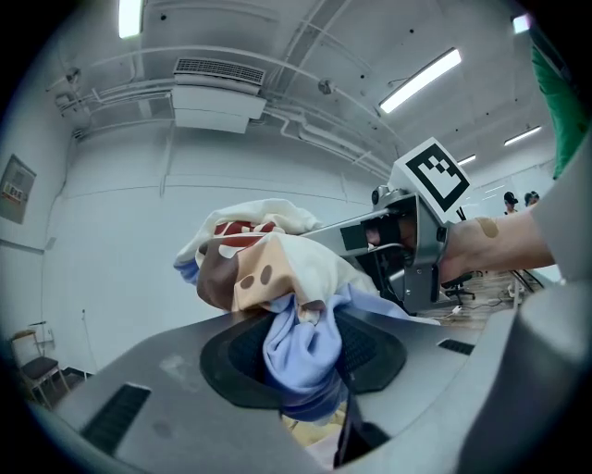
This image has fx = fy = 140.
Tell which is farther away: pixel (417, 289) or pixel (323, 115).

pixel (323, 115)

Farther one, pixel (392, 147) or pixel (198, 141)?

pixel (392, 147)

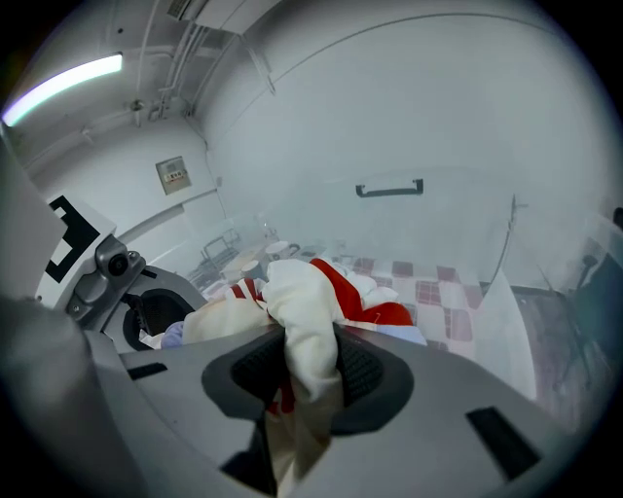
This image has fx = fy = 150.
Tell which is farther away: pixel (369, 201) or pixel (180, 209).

pixel (180, 209)

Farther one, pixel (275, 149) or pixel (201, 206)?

pixel (201, 206)

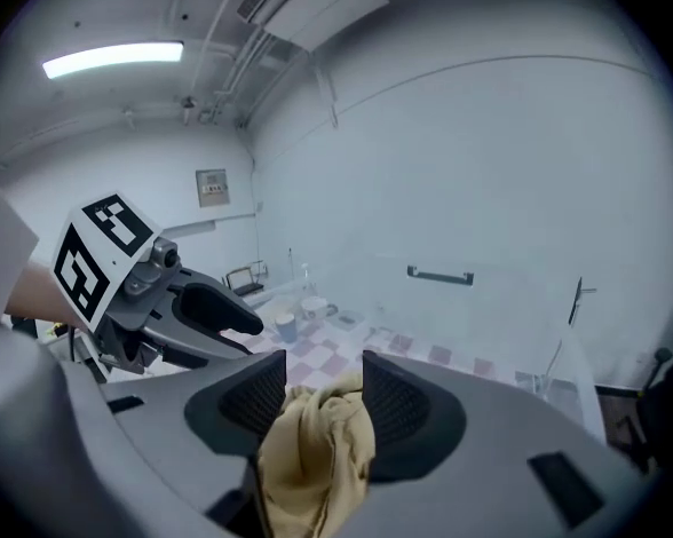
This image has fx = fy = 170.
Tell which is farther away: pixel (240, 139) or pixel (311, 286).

pixel (240, 139)

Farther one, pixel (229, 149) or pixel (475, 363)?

pixel (229, 149)

